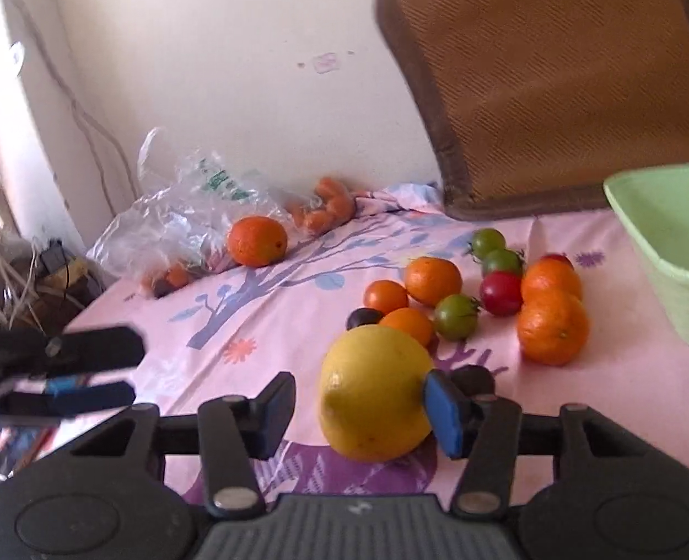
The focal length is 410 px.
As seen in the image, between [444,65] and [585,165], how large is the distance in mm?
199

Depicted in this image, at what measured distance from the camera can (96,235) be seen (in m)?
0.758

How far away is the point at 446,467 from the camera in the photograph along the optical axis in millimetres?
168

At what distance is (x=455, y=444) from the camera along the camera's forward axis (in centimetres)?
9.5

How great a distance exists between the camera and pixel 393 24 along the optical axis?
421mm

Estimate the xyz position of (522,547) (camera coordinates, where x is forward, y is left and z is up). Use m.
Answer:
(0.044, -0.024, -0.037)

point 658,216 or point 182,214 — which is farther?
point 182,214

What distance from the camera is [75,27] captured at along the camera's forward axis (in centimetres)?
62.9

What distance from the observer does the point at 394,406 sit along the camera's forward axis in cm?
14.7

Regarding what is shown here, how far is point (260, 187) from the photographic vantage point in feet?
1.686

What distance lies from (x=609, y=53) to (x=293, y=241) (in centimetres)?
44.0

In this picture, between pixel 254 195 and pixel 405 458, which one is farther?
pixel 254 195

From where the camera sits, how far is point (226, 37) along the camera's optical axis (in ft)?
1.738

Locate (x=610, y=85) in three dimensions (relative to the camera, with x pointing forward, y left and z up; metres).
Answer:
(0.340, -0.285, 0.212)

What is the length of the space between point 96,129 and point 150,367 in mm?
653

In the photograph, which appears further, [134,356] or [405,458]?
[405,458]

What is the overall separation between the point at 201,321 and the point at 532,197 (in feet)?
1.204

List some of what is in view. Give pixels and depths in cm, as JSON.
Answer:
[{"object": "pomelo", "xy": [375, 393], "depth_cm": 14.7}, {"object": "tomatoes", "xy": [501, 291], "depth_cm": 24.3}]
